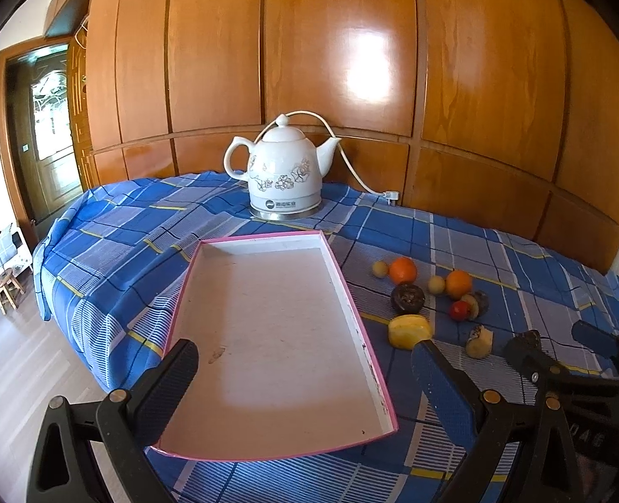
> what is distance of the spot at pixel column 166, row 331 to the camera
235 millimetres
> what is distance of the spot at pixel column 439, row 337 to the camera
255 millimetres
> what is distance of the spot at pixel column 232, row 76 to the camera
563 millimetres
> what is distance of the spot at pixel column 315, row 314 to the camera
281 millimetres
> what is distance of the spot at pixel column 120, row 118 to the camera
764 millimetres
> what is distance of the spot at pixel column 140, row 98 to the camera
682 millimetres
